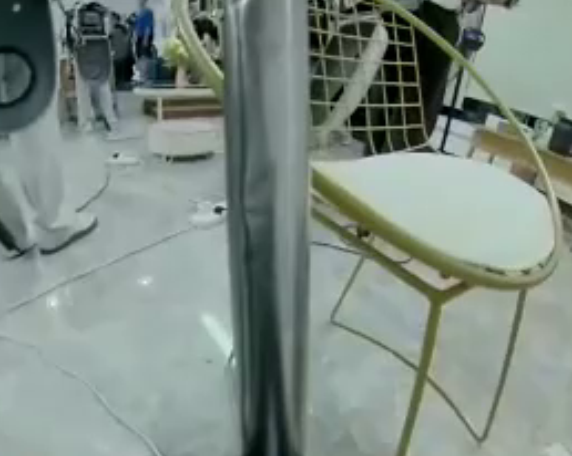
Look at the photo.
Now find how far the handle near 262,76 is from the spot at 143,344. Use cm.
80.4
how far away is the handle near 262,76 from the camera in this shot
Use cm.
7.6
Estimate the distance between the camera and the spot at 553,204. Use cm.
41.4
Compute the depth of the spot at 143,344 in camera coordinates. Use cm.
73.4
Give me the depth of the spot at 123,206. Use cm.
147.6
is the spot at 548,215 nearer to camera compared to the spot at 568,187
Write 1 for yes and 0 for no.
1
